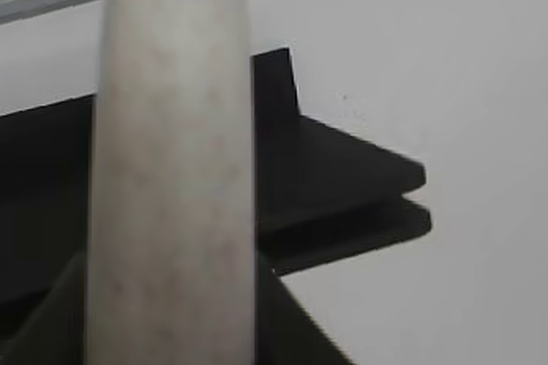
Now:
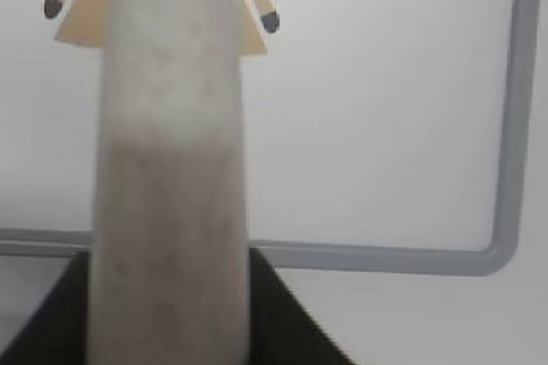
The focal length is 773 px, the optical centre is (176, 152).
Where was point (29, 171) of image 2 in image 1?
out of view
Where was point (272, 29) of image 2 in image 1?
out of view
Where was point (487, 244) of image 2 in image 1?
out of view
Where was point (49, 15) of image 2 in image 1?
out of view
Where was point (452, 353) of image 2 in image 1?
out of view
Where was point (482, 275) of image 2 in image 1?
out of view
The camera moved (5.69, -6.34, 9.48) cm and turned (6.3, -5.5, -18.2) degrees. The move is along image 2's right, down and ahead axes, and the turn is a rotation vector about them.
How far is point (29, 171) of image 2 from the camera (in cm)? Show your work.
Match in image 1: out of view, so can't triangulate
Depth by eye: about 22.7 cm
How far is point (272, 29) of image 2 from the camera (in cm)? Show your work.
Match in image 1: out of view, so can't triangulate
Depth by eye: about 22.5 cm
